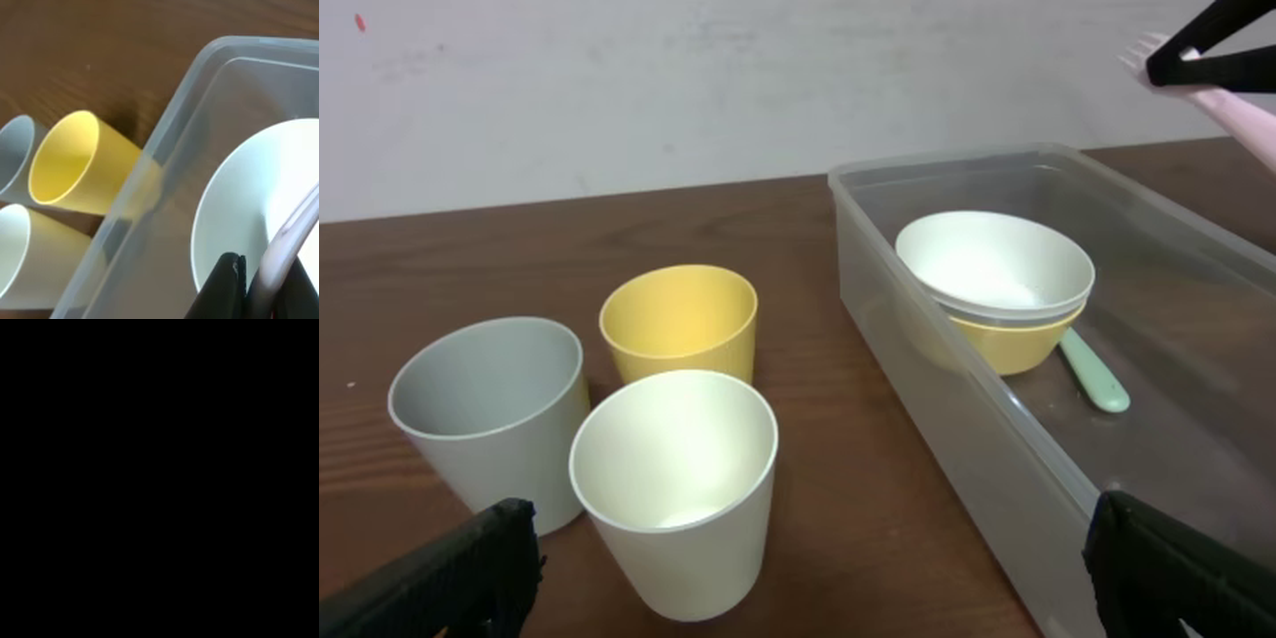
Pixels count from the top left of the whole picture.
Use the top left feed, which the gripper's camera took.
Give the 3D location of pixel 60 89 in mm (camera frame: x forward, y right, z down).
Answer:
(580, -121, -90)

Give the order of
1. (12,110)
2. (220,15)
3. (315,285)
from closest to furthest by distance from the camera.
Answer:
1. (315,285)
2. (220,15)
3. (12,110)

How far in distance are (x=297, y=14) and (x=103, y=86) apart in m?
0.25

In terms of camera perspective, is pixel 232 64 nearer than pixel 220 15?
Yes

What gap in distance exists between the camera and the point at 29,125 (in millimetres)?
409

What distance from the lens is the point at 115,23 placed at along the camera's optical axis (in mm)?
551

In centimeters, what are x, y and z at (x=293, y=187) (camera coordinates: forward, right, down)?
(23.6, 7.6, 1.6)

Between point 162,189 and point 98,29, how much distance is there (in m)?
0.38

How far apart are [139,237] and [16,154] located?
22.5cm

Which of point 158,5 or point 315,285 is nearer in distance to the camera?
point 315,285

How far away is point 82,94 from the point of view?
0.54 m

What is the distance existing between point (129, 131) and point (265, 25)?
0.560 feet

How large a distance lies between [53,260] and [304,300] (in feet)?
0.94

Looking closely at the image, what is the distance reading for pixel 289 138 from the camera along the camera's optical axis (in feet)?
0.74

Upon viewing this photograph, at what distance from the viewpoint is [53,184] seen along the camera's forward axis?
1.201 ft

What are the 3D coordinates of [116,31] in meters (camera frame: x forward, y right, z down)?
(0.541, -0.050, -0.158)

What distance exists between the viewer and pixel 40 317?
16.82 inches

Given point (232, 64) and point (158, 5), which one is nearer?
point (232, 64)

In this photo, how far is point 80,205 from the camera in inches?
13.10

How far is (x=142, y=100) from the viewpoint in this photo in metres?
0.45

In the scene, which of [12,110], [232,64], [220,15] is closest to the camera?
[232,64]

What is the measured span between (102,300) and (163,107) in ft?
0.70

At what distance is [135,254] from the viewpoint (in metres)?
0.25
